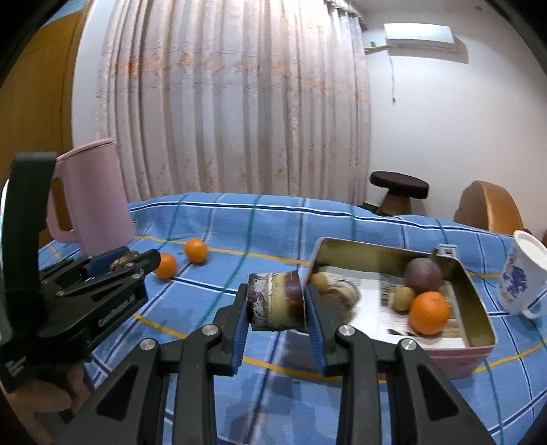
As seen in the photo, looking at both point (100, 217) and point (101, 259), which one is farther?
point (100, 217)

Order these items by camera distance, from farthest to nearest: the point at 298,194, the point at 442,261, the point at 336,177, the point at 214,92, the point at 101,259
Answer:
the point at 336,177 > the point at 298,194 > the point at 214,92 > the point at 442,261 > the point at 101,259

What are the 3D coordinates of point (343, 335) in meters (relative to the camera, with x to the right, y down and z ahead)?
(0.025, 0.038, 0.070)

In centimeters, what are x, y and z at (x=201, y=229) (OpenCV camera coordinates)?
(-12.7, -1.1, 34.5)

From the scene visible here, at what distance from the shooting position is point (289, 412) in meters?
0.115

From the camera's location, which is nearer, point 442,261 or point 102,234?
point 442,261

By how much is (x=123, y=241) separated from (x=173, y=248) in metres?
0.131

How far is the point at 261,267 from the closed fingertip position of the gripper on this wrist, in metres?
0.154

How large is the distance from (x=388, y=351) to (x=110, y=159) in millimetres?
453

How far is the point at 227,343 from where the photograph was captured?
2.75 inches

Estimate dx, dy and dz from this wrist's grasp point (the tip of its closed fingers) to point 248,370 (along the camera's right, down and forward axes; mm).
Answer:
(-24, 77, 20)

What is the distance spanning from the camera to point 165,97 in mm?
765

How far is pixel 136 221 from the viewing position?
1.346ft

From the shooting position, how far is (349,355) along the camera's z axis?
2.44 inches

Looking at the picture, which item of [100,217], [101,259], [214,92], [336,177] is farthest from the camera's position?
[336,177]

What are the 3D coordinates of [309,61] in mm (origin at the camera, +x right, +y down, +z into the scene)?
(261, -1341, 1186)

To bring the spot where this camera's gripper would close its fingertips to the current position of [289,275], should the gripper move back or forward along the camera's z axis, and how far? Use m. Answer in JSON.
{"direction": "back", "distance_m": 0.021}

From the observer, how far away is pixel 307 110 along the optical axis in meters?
1.374

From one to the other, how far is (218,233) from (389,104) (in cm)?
247.2

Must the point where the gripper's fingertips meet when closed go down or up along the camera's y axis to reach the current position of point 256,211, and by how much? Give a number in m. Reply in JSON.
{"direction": "up", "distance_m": 0.074}

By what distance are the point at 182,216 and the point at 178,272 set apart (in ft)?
0.421

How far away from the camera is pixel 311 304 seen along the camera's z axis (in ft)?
0.308

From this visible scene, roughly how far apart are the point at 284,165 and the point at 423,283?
1.244 metres

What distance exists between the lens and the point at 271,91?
1087 millimetres

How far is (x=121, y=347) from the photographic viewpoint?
148 millimetres

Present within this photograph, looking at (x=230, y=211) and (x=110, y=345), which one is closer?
(x=110, y=345)

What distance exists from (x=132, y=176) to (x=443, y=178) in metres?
2.645
